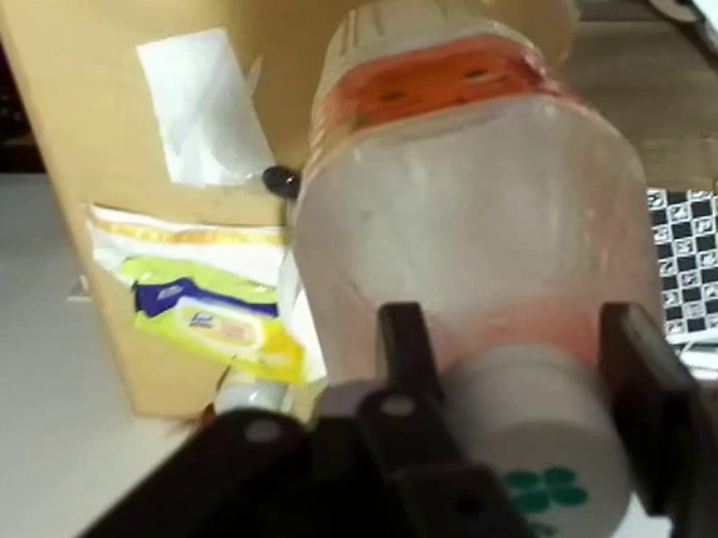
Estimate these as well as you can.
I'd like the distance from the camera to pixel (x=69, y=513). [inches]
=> about 44.8 inches
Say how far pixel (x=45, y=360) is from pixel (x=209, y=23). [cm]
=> about 70.3 centimeters
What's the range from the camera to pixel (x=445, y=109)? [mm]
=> about 193 millimeters
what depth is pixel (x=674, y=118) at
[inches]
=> about 22.0 inches
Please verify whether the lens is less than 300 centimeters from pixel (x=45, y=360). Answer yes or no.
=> yes
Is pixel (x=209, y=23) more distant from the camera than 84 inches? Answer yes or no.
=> no
